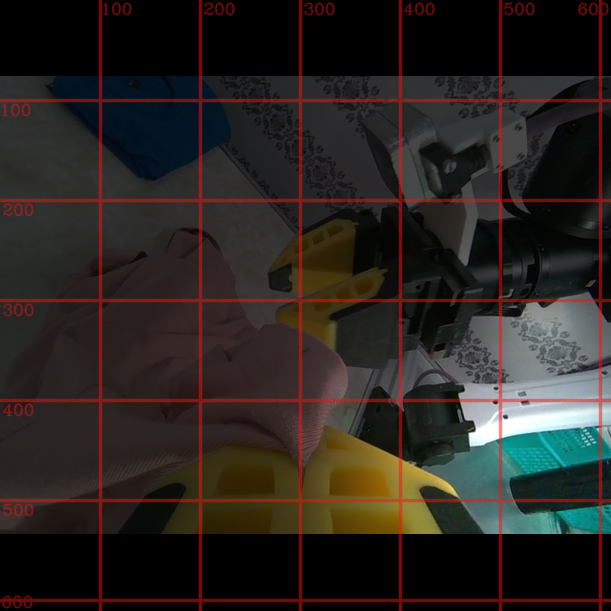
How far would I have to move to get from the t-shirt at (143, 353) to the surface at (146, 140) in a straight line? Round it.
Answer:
31 cm
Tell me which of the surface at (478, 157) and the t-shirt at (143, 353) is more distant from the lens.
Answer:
the t-shirt at (143, 353)
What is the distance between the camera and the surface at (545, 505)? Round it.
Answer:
69 cm
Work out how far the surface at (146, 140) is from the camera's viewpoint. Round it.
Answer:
49 cm
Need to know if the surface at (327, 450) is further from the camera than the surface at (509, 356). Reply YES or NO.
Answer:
NO
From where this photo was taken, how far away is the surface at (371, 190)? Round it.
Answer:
68 cm
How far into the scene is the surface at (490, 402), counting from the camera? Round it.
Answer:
42 cm
